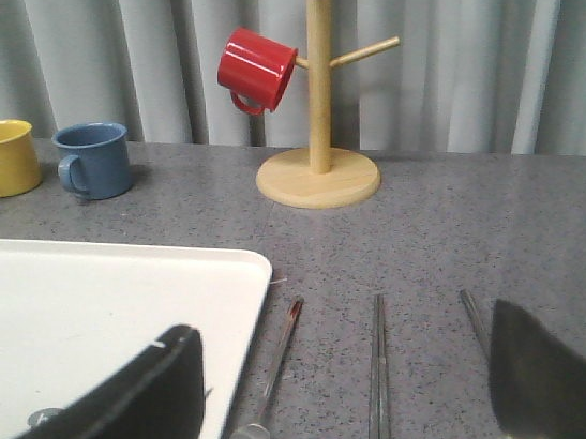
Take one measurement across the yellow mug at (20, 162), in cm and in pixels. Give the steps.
True size ≈ 8.4 cm
Edges: (20, 120), (20, 193)
Apparent size = 193 - 120 = 73 px
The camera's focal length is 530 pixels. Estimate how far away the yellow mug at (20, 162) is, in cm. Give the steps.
Distance = focal length · true size / apparent size = 530 · 8.4 / 73 = 61.0 cm
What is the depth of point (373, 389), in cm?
36.0
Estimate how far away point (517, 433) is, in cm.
10.3
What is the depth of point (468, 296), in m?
0.444
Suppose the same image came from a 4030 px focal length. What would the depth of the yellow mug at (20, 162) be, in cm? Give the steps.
Distance = focal length · true size / apparent size = 4030 · 8.4 / 73 = 463.7 cm
